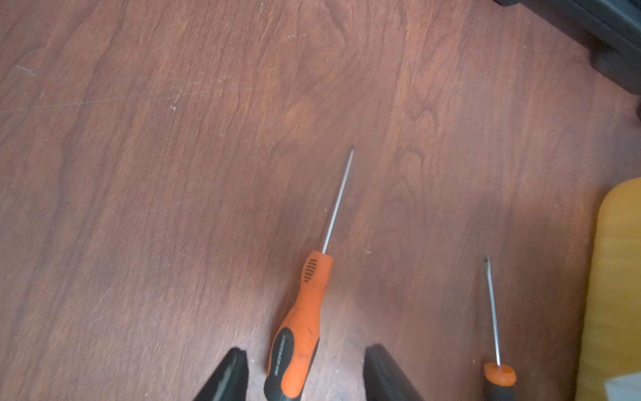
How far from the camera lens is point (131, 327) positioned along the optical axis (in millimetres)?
146

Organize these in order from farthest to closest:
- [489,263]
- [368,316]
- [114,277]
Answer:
[489,263], [368,316], [114,277]

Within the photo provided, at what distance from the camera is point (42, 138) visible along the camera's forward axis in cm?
14.2

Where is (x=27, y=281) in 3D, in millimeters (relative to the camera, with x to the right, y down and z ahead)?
(-158, 40, 135)

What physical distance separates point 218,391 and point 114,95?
0.17 meters

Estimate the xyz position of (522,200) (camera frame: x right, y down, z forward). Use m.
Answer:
(0.162, 0.000, 0.222)

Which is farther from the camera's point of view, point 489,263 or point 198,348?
point 489,263

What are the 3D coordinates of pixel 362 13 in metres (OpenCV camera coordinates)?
(0.030, -0.128, 0.198)

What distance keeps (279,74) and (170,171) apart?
9.2cm

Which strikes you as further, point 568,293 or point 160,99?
point 568,293

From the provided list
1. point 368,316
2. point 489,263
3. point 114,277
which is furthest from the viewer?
point 489,263

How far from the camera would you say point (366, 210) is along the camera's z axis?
188mm

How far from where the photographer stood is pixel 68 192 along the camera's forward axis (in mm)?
143

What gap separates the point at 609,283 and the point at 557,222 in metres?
0.05

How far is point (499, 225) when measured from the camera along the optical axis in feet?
0.71

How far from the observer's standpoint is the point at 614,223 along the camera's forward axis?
0.22 metres

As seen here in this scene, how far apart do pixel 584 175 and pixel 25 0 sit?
415mm

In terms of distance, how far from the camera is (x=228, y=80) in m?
0.17

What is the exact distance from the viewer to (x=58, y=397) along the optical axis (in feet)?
0.44

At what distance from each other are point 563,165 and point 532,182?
0.04 metres

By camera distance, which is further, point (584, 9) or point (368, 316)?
point (584, 9)

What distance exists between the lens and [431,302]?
0.20 metres

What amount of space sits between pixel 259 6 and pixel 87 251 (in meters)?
0.18
